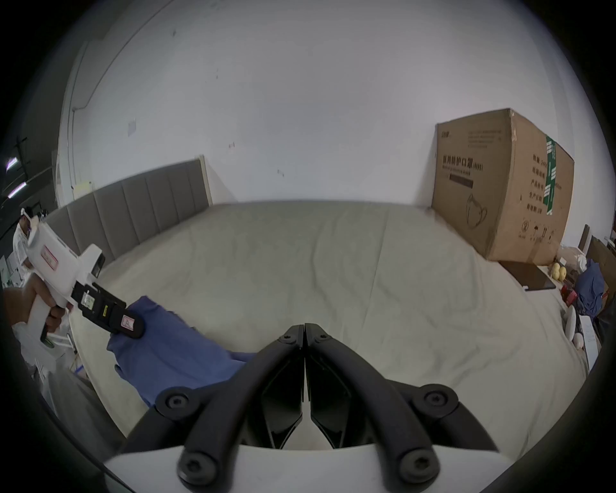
Operator: Assess if the point at x=360, y=171 is at a larger distance from the camera than the point at x=424, y=326. True or false?
Robot: True.
Operator: The point at x=373, y=286 and the point at x=195, y=195: which one is nearer to the camera?
Robot: The point at x=373, y=286 is in front.
Operator: the depth at the point at x=329, y=130?
Robot: The depth is 87.1 centimetres.
Operator: depth check: the point at x=217, y=171 beyond the point at x=326, y=289? True or false?
Robot: True.
